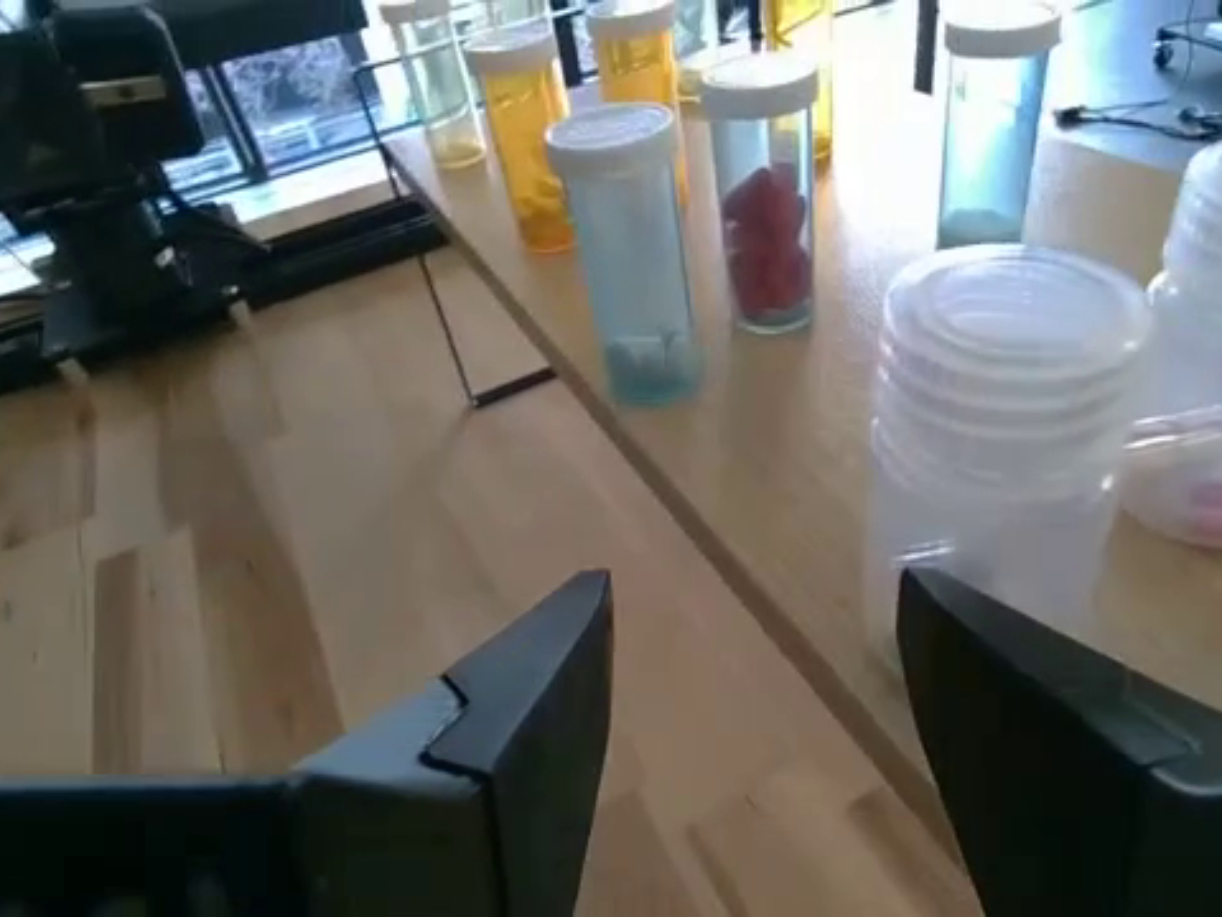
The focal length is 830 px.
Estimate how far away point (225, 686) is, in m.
0.328
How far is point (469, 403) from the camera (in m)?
0.461
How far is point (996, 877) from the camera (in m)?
0.081
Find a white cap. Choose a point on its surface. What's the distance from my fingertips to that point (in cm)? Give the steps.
Where the fingertips would meet: at (770, 599), depth ≈ 10.9 cm
White cap: at (762, 85), depth ≈ 16.9 cm
Ahead = object depth - fingertip depth = 16.9 - 10.9 = 6.0 cm
Right of the fingertips ≈ 0.4 cm
Down from the fingertips ≈ -9.5 cm
Distance = √(ahead² + right² + down²) = √(6.0² + 0.4² + (-9.5)²) = 11.2 cm
